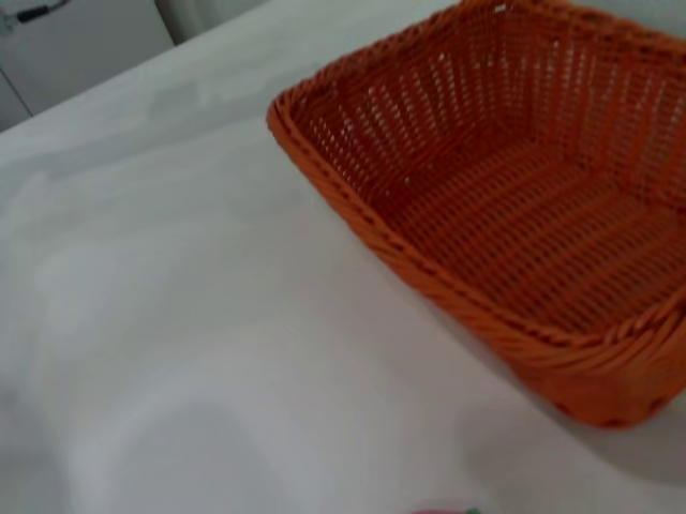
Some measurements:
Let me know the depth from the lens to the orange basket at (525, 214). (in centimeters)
Roughly 40.5 centimeters
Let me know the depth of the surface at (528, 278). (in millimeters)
Roughly 368 millimeters
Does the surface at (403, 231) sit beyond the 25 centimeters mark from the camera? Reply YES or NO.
YES
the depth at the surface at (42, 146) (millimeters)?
Roughly 704 millimeters
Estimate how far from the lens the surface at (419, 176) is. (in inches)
Roughly 17.8 inches
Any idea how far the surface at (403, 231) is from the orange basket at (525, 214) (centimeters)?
Roughly 7.7 centimeters
